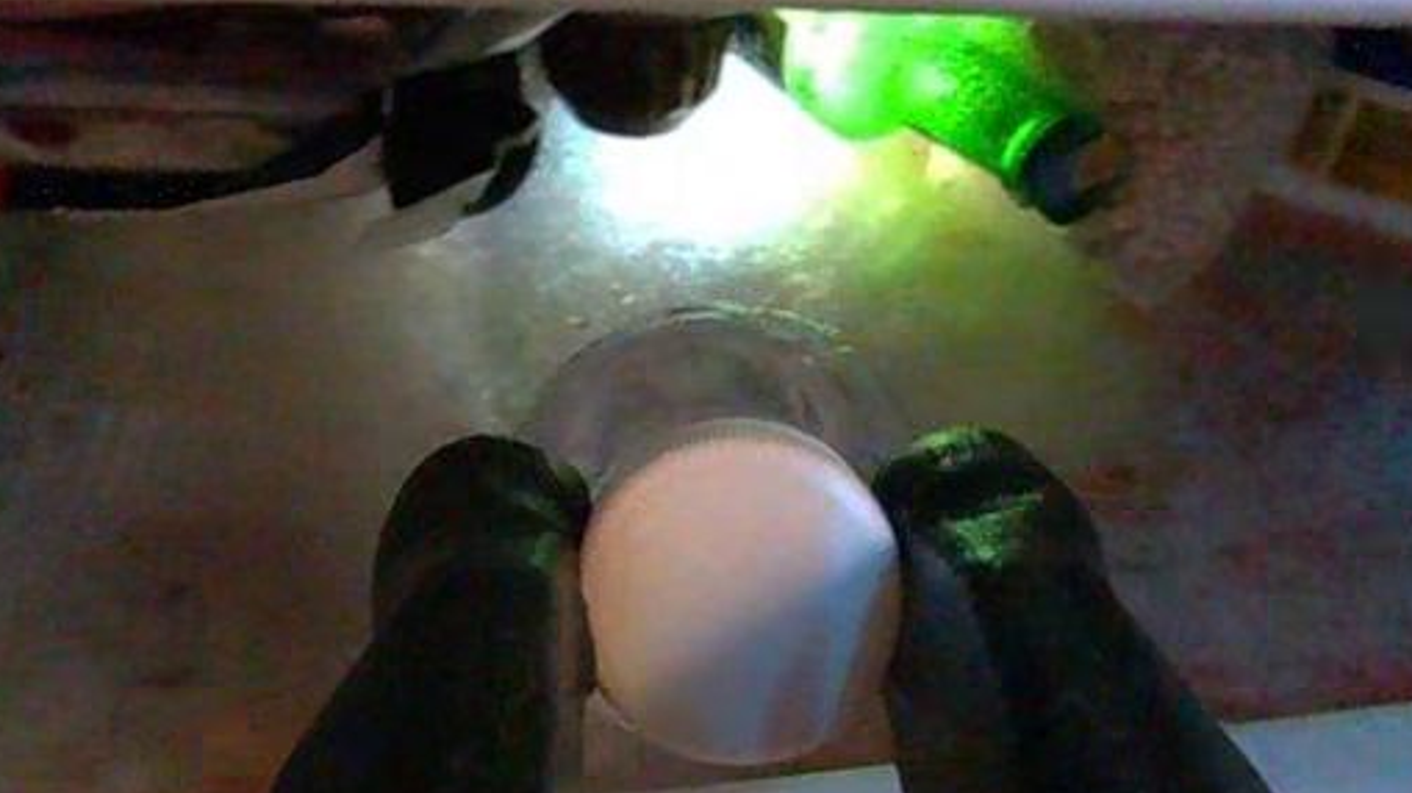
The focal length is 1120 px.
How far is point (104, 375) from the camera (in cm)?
28.1
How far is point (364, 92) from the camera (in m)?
0.312
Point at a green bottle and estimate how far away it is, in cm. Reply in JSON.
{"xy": [958, 79], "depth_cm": 34.8}
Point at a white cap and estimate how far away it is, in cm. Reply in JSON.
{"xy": [742, 555], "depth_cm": 8.8}
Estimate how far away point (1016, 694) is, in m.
0.069
